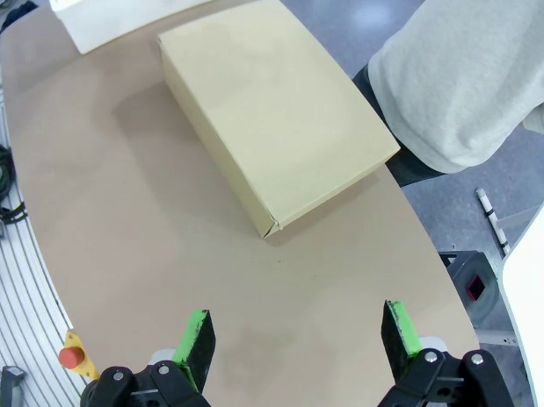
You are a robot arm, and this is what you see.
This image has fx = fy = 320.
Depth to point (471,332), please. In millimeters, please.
Around 496 mm
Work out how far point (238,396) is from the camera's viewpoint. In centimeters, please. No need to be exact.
Around 42 cm
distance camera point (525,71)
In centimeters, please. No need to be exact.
Around 36 cm
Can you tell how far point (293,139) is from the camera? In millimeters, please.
Around 399 mm
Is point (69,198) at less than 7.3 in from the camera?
No
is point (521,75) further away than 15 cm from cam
Yes
